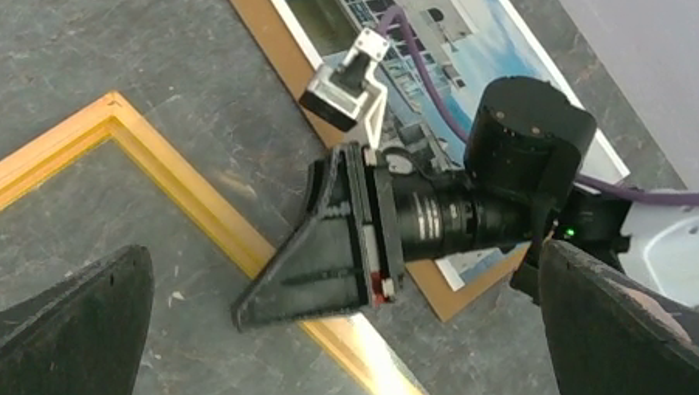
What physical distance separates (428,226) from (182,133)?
0.672 ft

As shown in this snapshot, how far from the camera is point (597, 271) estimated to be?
4.70 inches

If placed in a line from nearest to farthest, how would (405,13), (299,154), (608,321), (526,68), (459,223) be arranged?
(608,321) → (459,223) → (299,154) → (405,13) → (526,68)

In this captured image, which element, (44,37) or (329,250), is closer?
(329,250)

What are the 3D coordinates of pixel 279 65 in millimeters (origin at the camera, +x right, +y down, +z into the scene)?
(-59, -112, 567)

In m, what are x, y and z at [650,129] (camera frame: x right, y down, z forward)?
(0.369, -0.084, 0.817)

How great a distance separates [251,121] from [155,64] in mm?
86

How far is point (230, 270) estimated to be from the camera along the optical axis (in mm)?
474

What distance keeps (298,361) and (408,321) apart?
0.099m

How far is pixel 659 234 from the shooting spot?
15.10 inches

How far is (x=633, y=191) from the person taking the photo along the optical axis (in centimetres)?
42.0

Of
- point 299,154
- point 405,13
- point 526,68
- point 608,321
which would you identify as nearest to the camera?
point 608,321

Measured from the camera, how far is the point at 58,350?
0.102m

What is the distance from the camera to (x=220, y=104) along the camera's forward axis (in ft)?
1.733

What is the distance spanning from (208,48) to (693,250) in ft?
1.259

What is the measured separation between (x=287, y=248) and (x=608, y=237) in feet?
0.634

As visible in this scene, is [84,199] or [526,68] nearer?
[84,199]

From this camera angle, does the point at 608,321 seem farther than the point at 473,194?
No

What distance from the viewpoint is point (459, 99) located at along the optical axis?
648mm

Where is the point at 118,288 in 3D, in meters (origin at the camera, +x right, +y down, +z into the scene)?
(-0.044, 0.017, 0.127)

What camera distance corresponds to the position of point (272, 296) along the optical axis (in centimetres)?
39.5

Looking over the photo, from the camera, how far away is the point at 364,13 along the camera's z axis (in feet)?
2.103

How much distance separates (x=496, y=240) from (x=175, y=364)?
0.728 feet
